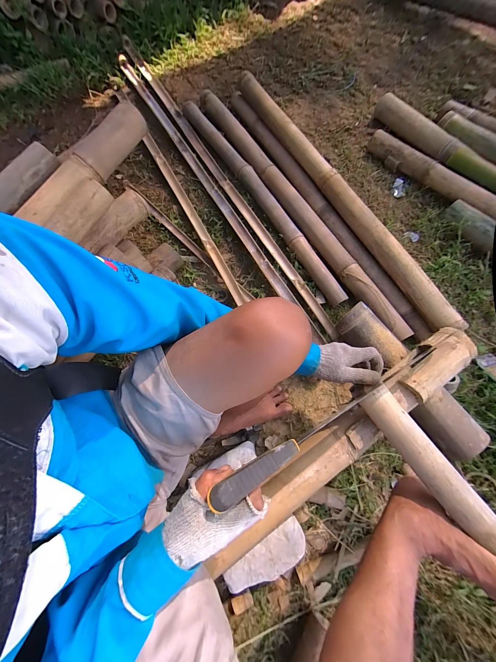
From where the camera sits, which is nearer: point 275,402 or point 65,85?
point 275,402

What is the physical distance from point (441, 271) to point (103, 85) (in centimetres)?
153.6

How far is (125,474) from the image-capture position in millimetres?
314

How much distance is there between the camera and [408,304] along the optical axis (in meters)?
0.724

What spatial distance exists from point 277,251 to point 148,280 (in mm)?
602

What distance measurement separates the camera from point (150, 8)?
1.124 metres

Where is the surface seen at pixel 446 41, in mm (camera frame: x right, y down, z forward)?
(1000, -1460, 1259)

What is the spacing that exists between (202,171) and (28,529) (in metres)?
1.063

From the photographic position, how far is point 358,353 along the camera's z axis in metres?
0.484

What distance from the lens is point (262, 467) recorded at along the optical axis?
290 millimetres

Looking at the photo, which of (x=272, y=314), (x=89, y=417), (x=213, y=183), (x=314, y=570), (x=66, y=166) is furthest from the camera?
(x=213, y=183)

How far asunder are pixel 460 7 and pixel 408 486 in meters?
2.065

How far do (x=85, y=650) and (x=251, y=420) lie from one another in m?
0.426

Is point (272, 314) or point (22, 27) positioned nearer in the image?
point (272, 314)

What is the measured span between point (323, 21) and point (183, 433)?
1898 mm

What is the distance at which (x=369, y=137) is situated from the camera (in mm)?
1011

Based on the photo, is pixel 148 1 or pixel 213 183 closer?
pixel 213 183

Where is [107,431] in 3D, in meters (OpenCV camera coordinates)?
(-0.190, 0.136, 0.338)

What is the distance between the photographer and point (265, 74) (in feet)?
3.663

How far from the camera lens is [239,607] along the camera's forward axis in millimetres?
547

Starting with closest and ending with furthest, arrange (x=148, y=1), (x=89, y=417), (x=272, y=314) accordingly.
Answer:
(x=272, y=314) → (x=89, y=417) → (x=148, y=1)

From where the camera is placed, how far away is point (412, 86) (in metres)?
1.113

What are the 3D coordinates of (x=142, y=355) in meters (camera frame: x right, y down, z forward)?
(-0.156, 0.036, 0.368)
